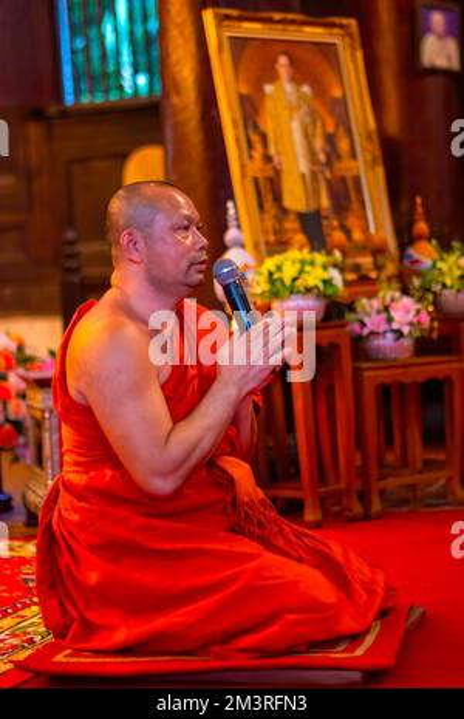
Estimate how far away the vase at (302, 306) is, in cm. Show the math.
Edges: (270, 304), (325, 308)
Physical size across the line of sight ≈ 20.8 cm
Apparent size = √((325 - 270)² + (308 - 304)²) = 55 px
Focal length ≈ 1260 px
Depth = focal length · physical size / apparent size = 1260 · 20.8 / 55 = 476.5 cm
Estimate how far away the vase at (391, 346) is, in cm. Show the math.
Edges: (362, 345), (414, 345)
Physical size across the line of sight ≈ 20.5 cm
Apparent size = 414 - 362 = 52 px
Depth = focal length · physical size / apparent size = 1260 · 20.5 / 52 = 496.7 cm
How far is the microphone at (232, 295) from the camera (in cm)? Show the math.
Edges: (219, 258), (251, 327)
Physical size across the line of sight ≈ 16.5 cm
Apparent size = √((251 - 219)² + (327 - 258)²) = 76 px
Depth = focal length · physical size / apparent size = 1260 · 16.5 / 76 = 273.6 cm
